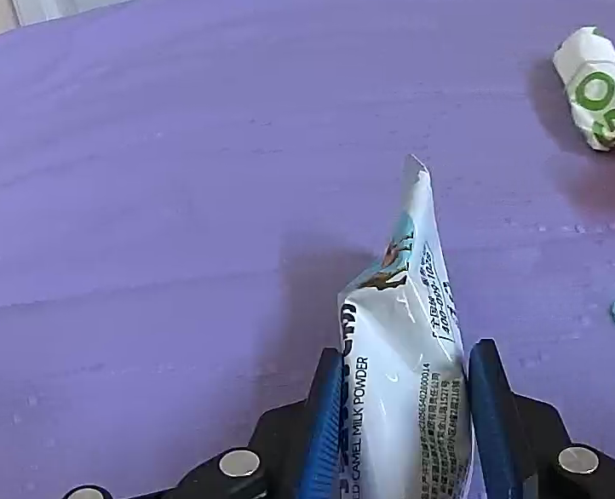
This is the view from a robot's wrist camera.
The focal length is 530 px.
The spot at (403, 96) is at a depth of 24 cm.
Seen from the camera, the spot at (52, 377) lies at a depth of 16 cm.
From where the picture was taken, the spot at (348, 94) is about 24 cm away.
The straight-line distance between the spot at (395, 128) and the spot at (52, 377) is 17 cm.
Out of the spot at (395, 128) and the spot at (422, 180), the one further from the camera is the spot at (395, 128).
